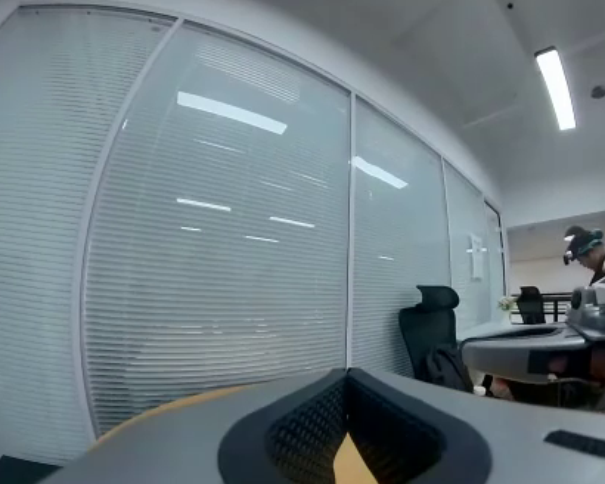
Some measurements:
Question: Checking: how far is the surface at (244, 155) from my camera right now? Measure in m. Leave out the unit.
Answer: 0.924

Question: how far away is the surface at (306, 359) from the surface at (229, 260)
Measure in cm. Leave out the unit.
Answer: 52.1

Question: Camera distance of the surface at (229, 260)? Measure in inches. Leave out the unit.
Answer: 32.8

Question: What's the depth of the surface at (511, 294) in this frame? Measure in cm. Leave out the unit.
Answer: 234.8

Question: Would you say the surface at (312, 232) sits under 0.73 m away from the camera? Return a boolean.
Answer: False

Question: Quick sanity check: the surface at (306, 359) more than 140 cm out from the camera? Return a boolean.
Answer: False

